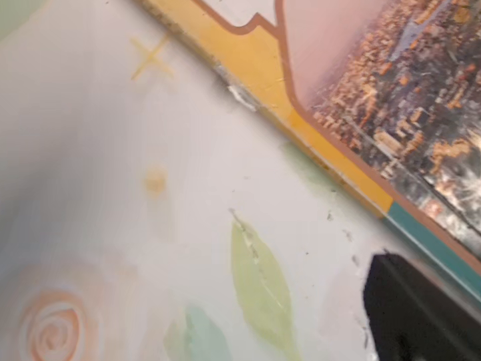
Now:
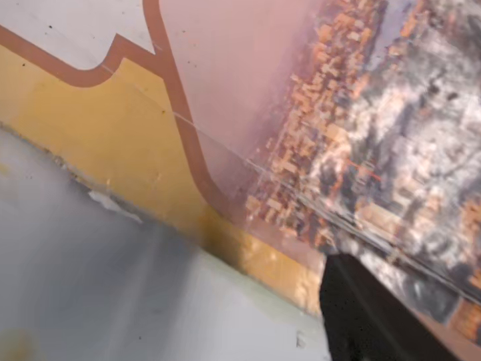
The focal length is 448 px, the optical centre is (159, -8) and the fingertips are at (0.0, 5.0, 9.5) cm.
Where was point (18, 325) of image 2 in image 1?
[161, 165]
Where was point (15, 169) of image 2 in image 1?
[177, 75]
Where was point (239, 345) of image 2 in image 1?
[292, 209]
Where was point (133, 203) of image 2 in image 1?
[254, 95]
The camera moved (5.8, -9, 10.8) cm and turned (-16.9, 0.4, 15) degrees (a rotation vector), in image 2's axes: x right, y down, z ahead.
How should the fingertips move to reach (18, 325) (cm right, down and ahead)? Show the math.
In image 1: (161, 165)
Lens distortion: small
Without the rotation = (161, 165) rotated by (16.9, -0.4, -15) degrees = (183, 21)
Shift in y = 21 - 325 = -304 px
Pixels from centre = 21 - (-8) = 29 px
Depth = (focal length * move down - pixels from centre * move ahead) / shift = (448 * (-9) - 29 * 10.8) / (-304) = (-4032 - 313.2) / (-304) = -4345.2 / (-304) = 14.3 cm
Right of the camera: about -4.5 cm
Down from the camera: about 9.9 cm
Offset = (right, down, depth) - fingertips = (-4.5, 9.9, 14.3) - (0.0, 5.0, 9.5) = (-4.5, 4.9, 4.8) cm
Between the fingers? no
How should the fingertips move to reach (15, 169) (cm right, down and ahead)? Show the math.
In image 1: (177, 75)
Lens distortion: small
Without the rotation = (177, 75) rotated by (16.9, -0.4, -15) degrees = (177, -64)
Shift in y = -64 - 169 = -233 px
Pixels from centre = -64 - (-8) = -56 px
Depth = (focal length * move down - pixels from centre * move ahead) / shift = (448 * (-9) - (-56) * 10.8) / (-233) = (-4032 - (-604.8)) / (-233) = -3427.2 / (-233) = 14.7 cm
Right of the camera: about -4.7 cm
Down from the camera: about 5.4 cm
Offset = (right, down, depth) - fingertips = (-4.7, 5.4, 14.7) - (0.0, 5.0, 9.5) = (-4.7, 0.4, 5.2) cm
Between the fingers? no
